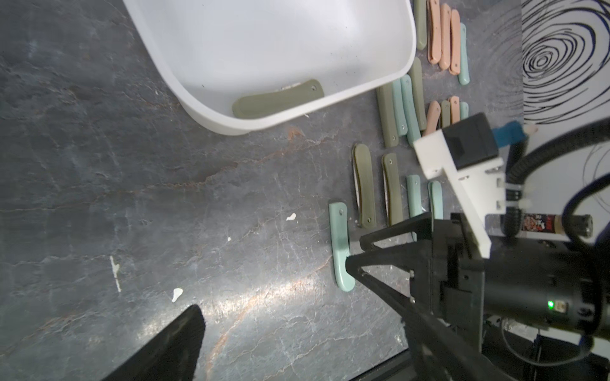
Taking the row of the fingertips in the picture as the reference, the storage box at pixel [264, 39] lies above it.
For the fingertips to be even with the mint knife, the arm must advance 5 inches.
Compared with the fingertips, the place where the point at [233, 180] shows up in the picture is higher.
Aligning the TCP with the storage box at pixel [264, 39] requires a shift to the left.
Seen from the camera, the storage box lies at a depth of 8 inches.
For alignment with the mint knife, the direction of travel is right.
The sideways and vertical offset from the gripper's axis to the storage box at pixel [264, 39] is 1 inch to the left and 5 inches up.
